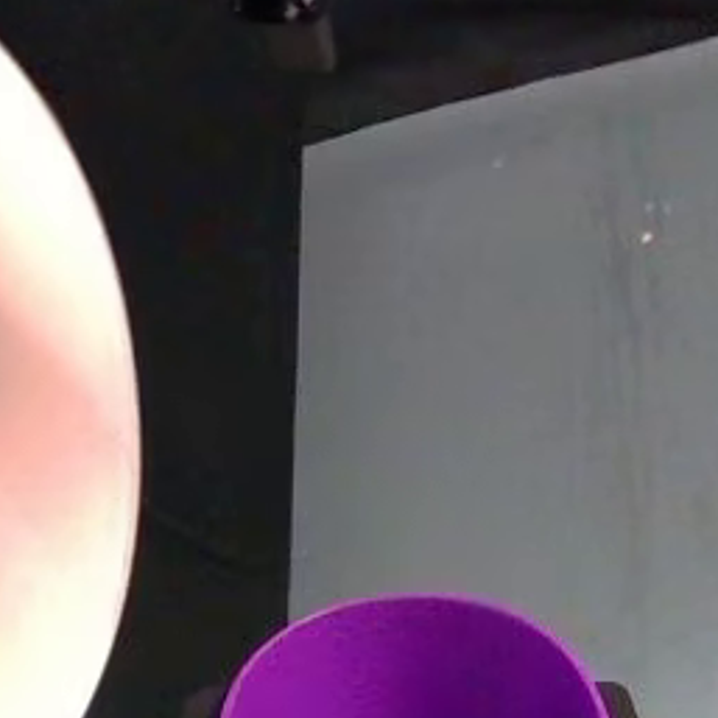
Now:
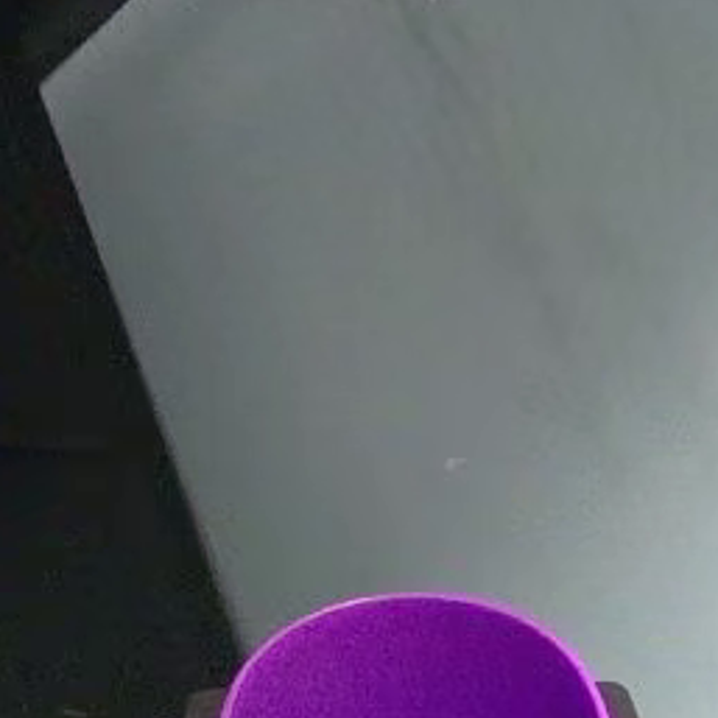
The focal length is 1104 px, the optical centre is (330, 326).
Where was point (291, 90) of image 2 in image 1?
[482, 264]
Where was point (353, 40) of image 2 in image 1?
[557, 246]
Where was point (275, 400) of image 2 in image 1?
[348, 532]
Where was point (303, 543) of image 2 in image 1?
hidden
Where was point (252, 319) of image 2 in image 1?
[359, 450]
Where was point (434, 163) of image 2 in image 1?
[585, 389]
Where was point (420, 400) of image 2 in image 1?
[482, 596]
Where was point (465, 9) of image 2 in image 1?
[669, 267]
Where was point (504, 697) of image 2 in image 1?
on the gripper
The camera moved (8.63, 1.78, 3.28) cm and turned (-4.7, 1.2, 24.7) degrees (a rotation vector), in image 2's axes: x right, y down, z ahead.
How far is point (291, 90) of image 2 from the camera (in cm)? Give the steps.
Match in image 1: (482, 264)
Lens distortion: small
Without the rotation = (482, 264) rotated by (4.7, -1.2, -24.7) degrees = (401, 122)
Disparity in x = 401 − 291 = 110 px
Pixels from centre = 401 − 330 = 71 px
Depth = (focal length × move right − pixels from centre × move ahead) / disparity = (1104 × 8.63 − 71 × 3.28) / 110 = (9527.52 − 232.88) / 110 = 9294.64 / 110 = 84.5 cm
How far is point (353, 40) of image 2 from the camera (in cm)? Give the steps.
Match in image 1: (557, 246)
Lens distortion: small
Without the rotation = (557, 246) rotated by (4.7, -1.2, -24.7) degrees = (462, 74)
Disparity in x = 462 − 353 = 109 px
Pixels from centre = 462 − 330 = 132 px
Depth = (focal length × move right − pixels from centre × move ahead) / disparity = (1104 × 8.63 − 132 × 3.28) / 109 = (9527.52 − 432.96) / 109 = 9094.56 / 109 = 83.4 cm
